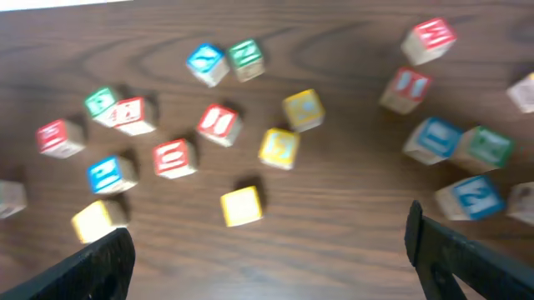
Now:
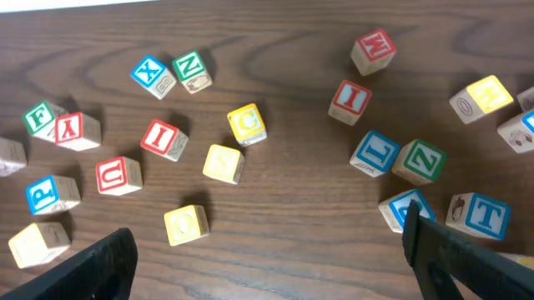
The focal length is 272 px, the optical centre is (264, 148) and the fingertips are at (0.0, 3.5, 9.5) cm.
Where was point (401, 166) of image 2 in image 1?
[463, 153]
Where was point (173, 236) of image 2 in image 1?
[229, 217]
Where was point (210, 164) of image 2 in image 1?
[267, 149]
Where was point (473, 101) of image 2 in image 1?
out of view
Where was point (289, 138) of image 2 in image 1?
[341, 125]
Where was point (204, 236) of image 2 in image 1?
[259, 219]
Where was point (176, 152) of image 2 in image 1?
[232, 136]
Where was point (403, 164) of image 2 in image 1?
[465, 151]
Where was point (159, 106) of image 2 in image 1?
[212, 93]
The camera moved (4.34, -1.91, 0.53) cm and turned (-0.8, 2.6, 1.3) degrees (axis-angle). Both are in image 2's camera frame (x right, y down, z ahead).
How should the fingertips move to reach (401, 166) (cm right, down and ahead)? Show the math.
Same point in image 1: (463, 153)
Lens distortion: small
Corrected for the turn = (463, 153) rotated by (0.8, -2.6, -1.3) degrees = (445, 145)
Disparity in x = 445 − 401 = 44 px
Pixels from centre = 445 − 264 = 181 px
Depth = (focal length × move right − pixels from centre × move ahead) ÷ disparity = (272 × 4.34 − 181 × 0.53) ÷ 44 = (1180.48 − 95.93) ÷ 44 = 1084.55 ÷ 44 = 24.6 cm
Right of the camera ≈ 12.6 cm
Down from the camera ≈ 1.6 cm
Offset = (right, down, depth) − fingertips = (12.6, 1.6, 24.6) − (0.0, 3.5, 9.5) = (12.6, -1.9, 15.1) cm
Between the fingers? no
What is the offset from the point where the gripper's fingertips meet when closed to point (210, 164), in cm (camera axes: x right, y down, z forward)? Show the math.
Same point in image 1: (267, 149)
Lens distortion: small
Corrected for the turn = (267, 149) rotated by (0.8, -2.6, -1.3) degrees = (255, 145)
Disparity in x = 255 − 210 = 45 px
Pixels from centre = 255 − 264 = -9 px
Depth = (focal length × move right − pixels from centre × move ahead) ÷ disparity = (272 × 4.34 − (-9) × 0.53) ÷ 45 = (1180.48 − (-4.77)) ÷ 45 = 1185.25 ÷ 45 = 26.3 cm
Right of the camera = (x − centre x) × depth ÷ focal length = (210 − 264) × 26.3 ÷ 272 = -5.2 cm
Down from the camera = (y − centre y) × depth ÷ focal length = (164 − 148) × 26.3 ÷ 272 = 1.5 cm
Offset = (right, down, depth) − fingertips = (-5.2, 1.5, 26.3) − (0.0, 3.5, 9.5) = (-5.2, -2.0, 16.8) cm
Between the fingers? no
